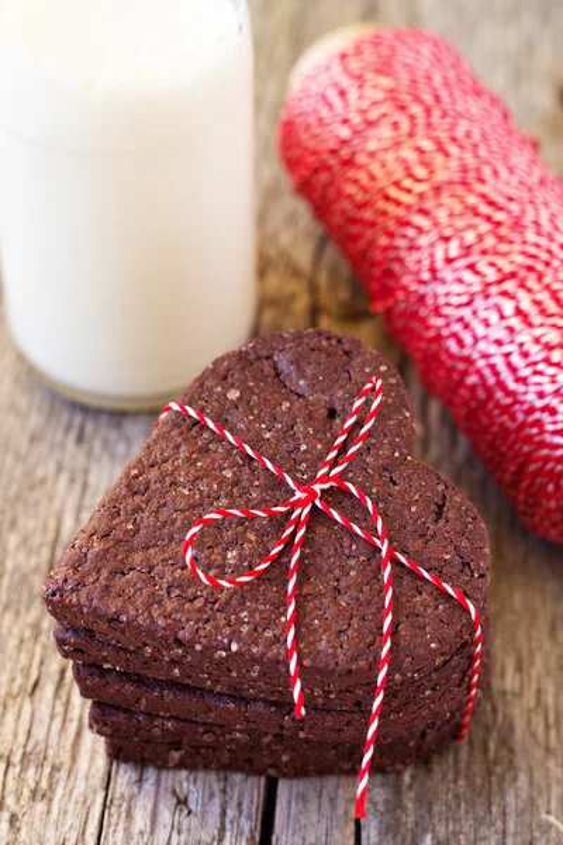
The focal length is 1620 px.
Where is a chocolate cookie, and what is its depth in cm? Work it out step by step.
Pixel: (335, 562)
Endpoints: (78, 537), (487, 549)
Span in pixels = sqrt((487 - 78)**2 + (549 - 537)**2) = 409 px
True span ~ 6.7 cm
Depth = focal length * true span / span in pixels = 1620 * 6.7 / 409 = 26.5 cm
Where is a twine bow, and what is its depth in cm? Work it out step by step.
Pixel: (300, 528)
Endpoints: (186, 406), (460, 735)
Span in pixels = sqrt((460 - 186)**2 + (735 - 406)**2) = 428 px
True span ~ 7.0 cm
Depth = focal length * true span / span in pixels = 1620 * 7.0 / 428 = 26.5 cm
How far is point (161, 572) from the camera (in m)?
0.26
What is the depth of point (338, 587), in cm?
26.0
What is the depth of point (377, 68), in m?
0.34
